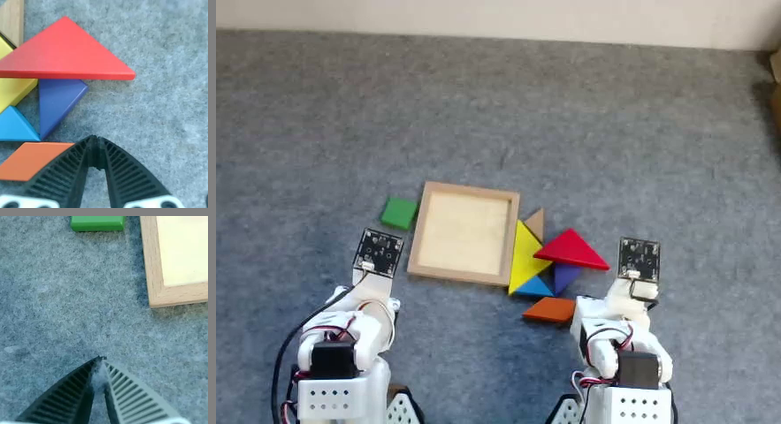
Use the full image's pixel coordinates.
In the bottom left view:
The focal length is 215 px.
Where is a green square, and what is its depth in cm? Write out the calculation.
Location: (96, 223)
Endpoints: (70, 223), (124, 223)
Apparent span = 124 − 70 = 54 px
Real span ≈ 3.6 cm
Distance from the camera = focal length × real span ÷ apparent span = 215 × 3.6 ÷ 54 = 14.3 cm
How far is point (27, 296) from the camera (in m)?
0.153
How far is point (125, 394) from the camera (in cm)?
9.4
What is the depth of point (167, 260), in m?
0.128
